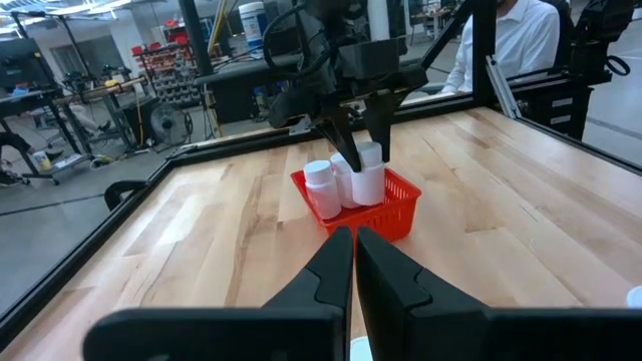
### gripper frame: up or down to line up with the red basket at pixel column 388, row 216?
down

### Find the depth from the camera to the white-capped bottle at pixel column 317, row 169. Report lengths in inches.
approx. 15.2 in

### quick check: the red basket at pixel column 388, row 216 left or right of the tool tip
right

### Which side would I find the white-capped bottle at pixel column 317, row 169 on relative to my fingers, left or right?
left

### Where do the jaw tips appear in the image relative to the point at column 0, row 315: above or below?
above

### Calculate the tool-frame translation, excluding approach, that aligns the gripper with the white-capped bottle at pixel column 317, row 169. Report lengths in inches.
left 0.7 in; down 2.4 in

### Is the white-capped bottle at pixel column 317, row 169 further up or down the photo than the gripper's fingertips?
up

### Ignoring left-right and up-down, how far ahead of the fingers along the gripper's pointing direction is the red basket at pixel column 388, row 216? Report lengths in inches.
approx. 8.5 in

